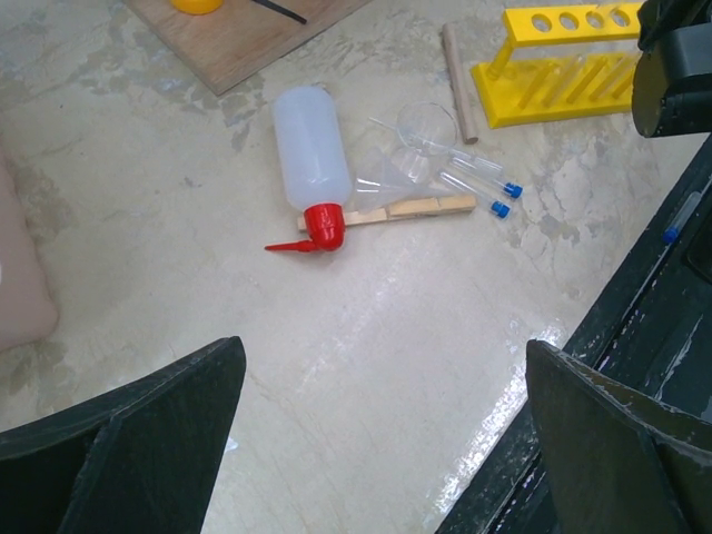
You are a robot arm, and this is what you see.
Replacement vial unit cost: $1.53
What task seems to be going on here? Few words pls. Handling or sorting lab supplies
Does the spot at x=577, y=423 appear closer to the camera than the stick at x=407, y=207 in this picture? Write 1 for yes and 0 for no. 1
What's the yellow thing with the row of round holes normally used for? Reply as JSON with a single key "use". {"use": "holding test tubes upright"}
Which one is closer to the lens, the rack at x=557, y=61 or the bottle at x=310, y=150, in this image? Reply in plain English. Looking at the rack at x=557, y=61 and the bottle at x=310, y=150, the camera sits closer to the bottle.
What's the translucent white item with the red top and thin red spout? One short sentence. It's a plastic squeeze wash bottle.
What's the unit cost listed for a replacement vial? $1.53 each
